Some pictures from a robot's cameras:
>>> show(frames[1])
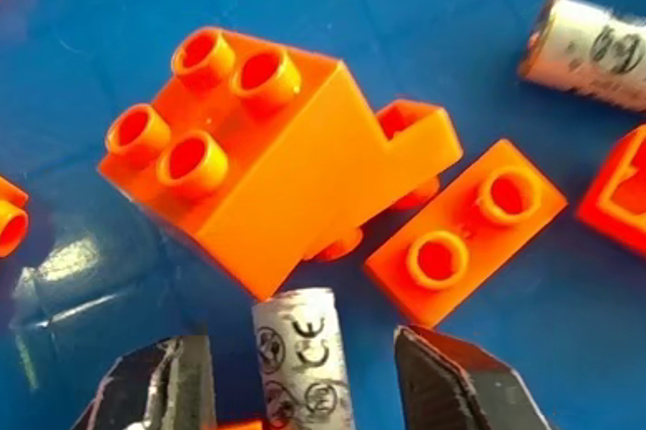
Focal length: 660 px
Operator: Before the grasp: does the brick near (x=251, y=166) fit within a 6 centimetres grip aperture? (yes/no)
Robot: Yes.
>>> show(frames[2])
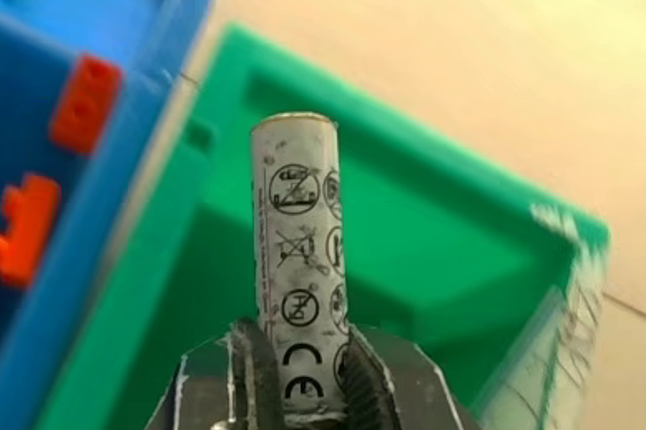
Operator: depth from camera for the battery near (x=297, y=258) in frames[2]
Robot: 10.0 centimetres.
